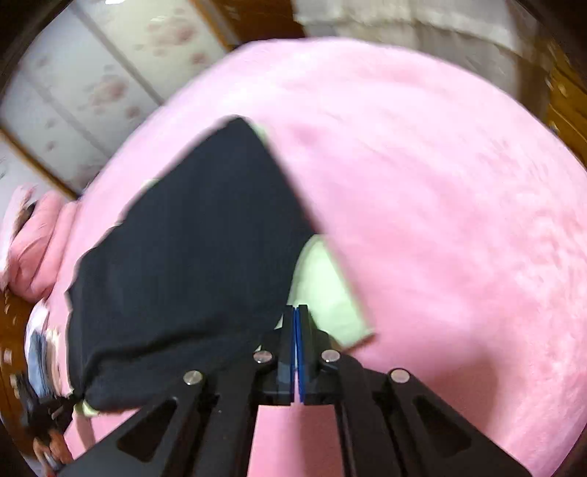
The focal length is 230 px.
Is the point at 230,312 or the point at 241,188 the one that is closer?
the point at 230,312

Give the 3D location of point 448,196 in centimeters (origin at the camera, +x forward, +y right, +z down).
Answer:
(12.2, 10.7, -3.8)

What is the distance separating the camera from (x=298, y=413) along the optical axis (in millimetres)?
116

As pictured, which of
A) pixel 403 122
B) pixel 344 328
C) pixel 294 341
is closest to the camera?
pixel 294 341

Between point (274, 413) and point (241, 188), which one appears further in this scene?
point (241, 188)

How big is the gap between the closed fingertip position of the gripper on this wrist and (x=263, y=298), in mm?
24

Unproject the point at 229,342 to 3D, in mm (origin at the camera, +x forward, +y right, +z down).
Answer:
(137, -42, 60)

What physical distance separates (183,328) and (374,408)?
14.3 cm

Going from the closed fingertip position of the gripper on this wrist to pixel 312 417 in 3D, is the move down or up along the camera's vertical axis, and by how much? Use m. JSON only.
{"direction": "down", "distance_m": 0.066}

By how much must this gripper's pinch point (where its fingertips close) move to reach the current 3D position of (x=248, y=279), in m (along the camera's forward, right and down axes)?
(0.019, -0.030, -0.019)

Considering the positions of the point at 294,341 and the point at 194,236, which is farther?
the point at 194,236

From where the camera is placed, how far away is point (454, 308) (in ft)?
0.334

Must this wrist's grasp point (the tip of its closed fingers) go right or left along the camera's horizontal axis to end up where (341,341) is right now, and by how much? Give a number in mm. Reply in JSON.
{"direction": "right", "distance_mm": 27}

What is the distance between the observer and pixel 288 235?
156 mm

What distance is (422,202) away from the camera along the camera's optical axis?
13.0cm

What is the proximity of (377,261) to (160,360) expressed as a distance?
18.1cm

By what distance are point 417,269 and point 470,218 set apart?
0.174 feet

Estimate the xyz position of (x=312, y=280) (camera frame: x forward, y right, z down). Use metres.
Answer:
(0.137, 0.012, 0.017)

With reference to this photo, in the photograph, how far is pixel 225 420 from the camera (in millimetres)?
47

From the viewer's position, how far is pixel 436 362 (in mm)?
96

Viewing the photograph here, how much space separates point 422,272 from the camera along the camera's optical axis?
4.64 inches

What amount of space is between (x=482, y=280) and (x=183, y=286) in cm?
21.1

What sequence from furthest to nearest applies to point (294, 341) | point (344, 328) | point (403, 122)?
1. point (403, 122)
2. point (344, 328)
3. point (294, 341)

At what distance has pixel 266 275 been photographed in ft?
0.481

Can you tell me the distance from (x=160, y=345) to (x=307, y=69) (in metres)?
0.462

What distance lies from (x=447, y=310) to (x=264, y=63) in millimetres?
676

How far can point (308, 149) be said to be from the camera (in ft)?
0.648
